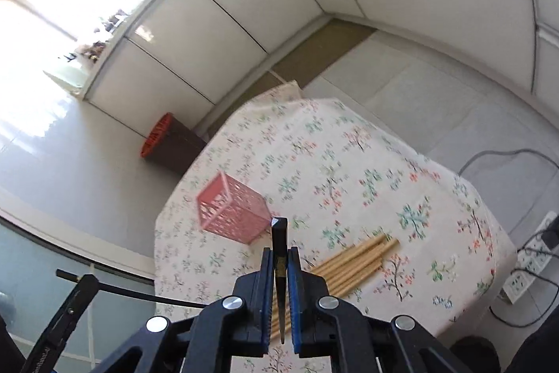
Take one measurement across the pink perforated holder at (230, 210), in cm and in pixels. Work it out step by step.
Physical size: about 12.5 cm
Opposite edges: (199, 193), (263, 230)
Size in the image = sqrt((263 - 199)^2 + (230 - 193)^2) = 74 px
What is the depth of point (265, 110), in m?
0.55
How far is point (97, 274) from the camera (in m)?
0.47
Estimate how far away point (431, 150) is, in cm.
53.7
